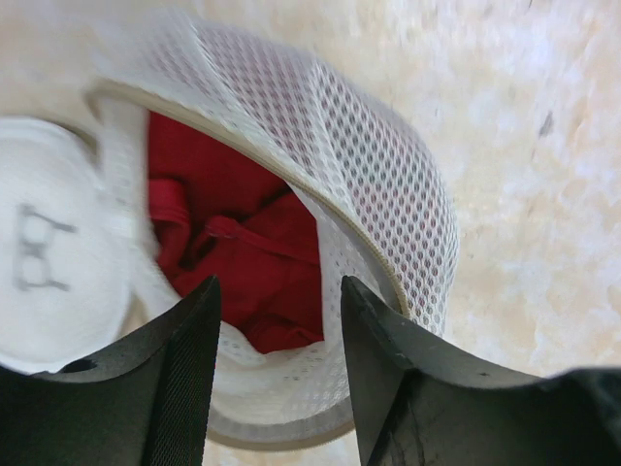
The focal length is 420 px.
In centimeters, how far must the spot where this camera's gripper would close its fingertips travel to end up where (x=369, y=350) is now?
5.5

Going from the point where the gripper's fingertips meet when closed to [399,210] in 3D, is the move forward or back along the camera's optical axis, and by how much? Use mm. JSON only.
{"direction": "forward", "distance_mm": 56}

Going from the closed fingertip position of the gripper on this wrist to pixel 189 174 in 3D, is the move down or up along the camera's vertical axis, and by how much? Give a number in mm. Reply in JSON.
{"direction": "up", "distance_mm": 51}

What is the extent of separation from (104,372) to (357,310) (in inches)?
2.71

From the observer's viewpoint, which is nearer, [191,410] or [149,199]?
[191,410]

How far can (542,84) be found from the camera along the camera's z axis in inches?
8.36

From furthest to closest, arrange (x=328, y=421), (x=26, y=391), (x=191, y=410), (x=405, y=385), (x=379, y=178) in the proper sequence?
(x=379, y=178), (x=328, y=421), (x=191, y=410), (x=405, y=385), (x=26, y=391)

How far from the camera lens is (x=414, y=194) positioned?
0.682 feet

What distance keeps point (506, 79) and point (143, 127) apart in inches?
7.36

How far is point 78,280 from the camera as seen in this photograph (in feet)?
0.824

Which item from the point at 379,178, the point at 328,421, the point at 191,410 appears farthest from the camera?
the point at 379,178

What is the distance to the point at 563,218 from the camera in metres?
0.220

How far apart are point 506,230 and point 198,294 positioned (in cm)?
16.9

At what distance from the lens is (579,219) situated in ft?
0.719

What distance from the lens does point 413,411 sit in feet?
0.220

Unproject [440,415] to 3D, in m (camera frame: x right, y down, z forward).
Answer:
(0.017, 0.024, 0.057)

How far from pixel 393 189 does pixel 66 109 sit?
0.637 feet

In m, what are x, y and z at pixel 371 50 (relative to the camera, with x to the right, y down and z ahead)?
(0.031, -0.094, 0.218)

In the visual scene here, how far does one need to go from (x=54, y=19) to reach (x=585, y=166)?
0.979ft

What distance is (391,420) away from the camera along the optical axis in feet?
0.264

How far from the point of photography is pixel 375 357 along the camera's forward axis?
94 millimetres

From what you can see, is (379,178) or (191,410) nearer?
(191,410)

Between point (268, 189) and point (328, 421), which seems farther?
point (268, 189)

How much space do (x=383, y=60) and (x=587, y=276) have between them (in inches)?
5.97

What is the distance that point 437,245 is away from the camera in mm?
210

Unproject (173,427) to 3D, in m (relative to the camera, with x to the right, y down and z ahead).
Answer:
(-0.027, 0.039, 0.081)

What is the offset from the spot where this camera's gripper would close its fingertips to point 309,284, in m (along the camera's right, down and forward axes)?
(0.009, 0.008, 0.075)
